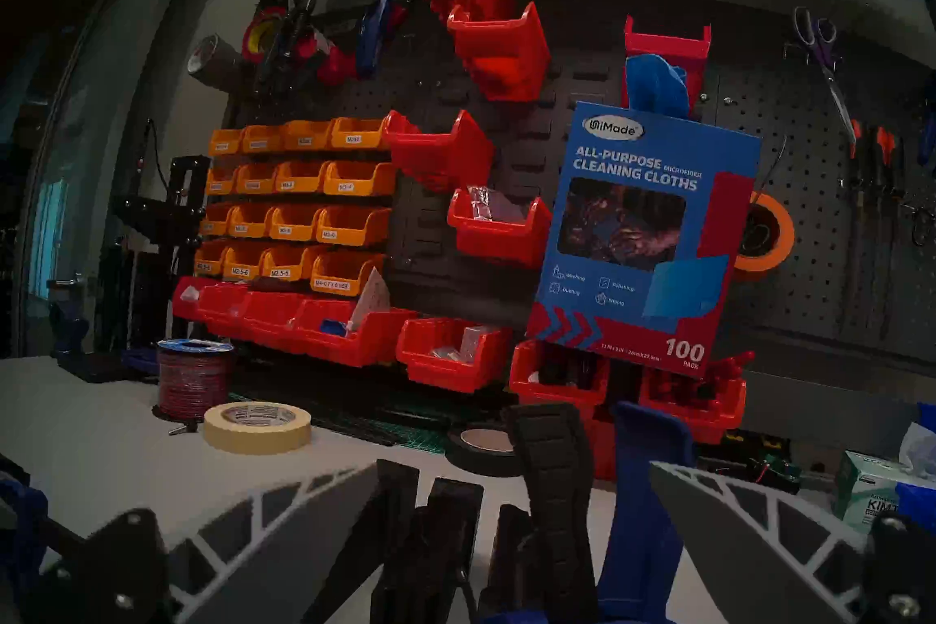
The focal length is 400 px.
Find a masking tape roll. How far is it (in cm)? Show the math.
Location: (244, 428)
Endpoints: (203, 426), (310, 430)
Size in pixels = sqrt((310 - 203)^2 + (430 - 426)^2) = 107 px
Actual size ≈ 11.0 cm
Depth = focal length * actual size / size in pixels = 400 * 11.0 / 107 = 41.1 cm
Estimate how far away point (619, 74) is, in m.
0.55
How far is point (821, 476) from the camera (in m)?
0.59
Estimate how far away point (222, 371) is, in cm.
45.0
